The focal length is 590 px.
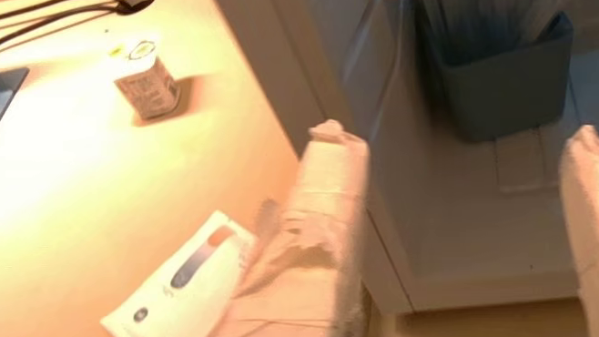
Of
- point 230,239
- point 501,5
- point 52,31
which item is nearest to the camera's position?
point 501,5

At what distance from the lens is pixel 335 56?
0.808 feet

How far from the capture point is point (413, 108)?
1.176 feet

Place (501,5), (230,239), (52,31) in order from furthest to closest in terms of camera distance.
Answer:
(52,31), (230,239), (501,5)

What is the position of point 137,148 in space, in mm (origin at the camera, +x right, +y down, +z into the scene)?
(-158, -19, 636)

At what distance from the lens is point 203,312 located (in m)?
0.459

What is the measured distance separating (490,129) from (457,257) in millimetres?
96

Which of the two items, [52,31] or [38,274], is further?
[52,31]

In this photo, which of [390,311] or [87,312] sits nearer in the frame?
[390,311]

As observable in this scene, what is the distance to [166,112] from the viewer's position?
0.662 metres

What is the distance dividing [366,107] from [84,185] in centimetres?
42.5

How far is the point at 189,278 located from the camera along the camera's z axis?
48.8 centimetres

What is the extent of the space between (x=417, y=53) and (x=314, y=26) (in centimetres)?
16.2

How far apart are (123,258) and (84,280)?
0.119 feet

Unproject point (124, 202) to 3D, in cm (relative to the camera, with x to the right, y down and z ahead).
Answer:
(-15.9, 3.3, 58.8)

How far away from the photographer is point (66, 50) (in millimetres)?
834

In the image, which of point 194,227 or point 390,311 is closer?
point 390,311

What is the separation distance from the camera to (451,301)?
36.0cm

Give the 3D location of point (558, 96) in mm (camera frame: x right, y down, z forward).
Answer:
(171, -49, 370)

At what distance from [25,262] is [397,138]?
15.90 inches

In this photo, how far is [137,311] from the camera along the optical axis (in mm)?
485

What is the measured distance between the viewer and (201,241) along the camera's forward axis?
51.3cm

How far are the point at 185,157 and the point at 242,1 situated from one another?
1.292 ft
